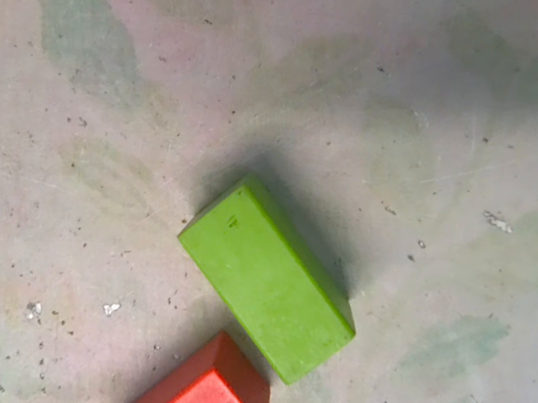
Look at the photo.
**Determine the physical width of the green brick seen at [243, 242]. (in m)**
To fit around the green brick seen at [243, 242], the fingers should spread 0.032 m.

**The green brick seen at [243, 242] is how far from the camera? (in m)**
The z-distance from the camera to the green brick seen at [243, 242] is 0.182 m.

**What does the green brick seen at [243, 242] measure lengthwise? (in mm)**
The estimated length of the green brick seen at [243, 242] is 62 mm.

